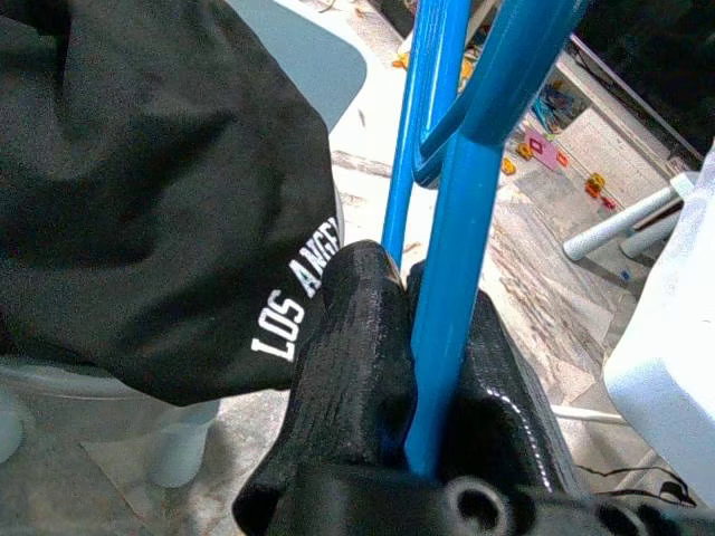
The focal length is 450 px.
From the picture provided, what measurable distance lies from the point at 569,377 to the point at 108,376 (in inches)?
50.62

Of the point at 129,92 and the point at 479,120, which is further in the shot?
the point at 129,92

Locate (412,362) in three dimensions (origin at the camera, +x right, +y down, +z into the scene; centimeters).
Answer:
(0.8, 1.3, 6.4)

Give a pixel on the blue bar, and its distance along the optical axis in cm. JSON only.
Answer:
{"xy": [453, 245], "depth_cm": 6.2}

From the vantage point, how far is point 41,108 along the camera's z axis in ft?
0.674

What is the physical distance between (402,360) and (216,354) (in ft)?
0.616

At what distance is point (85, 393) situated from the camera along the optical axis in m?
0.211

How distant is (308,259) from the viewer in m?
0.276

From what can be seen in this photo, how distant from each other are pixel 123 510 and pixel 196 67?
2.202 feet

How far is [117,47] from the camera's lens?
23.0 cm

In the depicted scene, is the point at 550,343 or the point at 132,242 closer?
the point at 132,242

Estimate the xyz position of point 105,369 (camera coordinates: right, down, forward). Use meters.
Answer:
(-0.113, 0.046, 0.205)

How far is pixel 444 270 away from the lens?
0.063 metres

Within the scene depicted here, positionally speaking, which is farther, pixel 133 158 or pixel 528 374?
pixel 133 158

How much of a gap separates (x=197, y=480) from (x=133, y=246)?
0.632 metres

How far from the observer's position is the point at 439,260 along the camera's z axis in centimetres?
6.3

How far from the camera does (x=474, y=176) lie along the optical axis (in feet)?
0.203

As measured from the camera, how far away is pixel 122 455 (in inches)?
27.70
